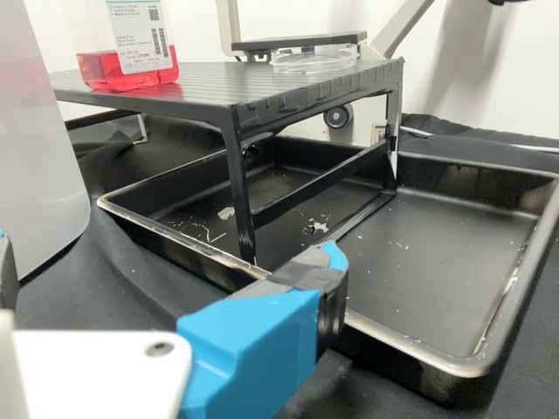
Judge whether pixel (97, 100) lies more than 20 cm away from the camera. Yes
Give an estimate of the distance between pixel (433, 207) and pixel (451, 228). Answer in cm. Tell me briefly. ~4.5 cm
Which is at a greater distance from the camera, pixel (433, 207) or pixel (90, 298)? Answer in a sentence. My answer is pixel (433, 207).
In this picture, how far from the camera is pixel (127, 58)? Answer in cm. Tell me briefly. About 35.4 cm from the camera.
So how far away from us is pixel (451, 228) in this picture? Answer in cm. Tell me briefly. 37.6 cm, roughly.
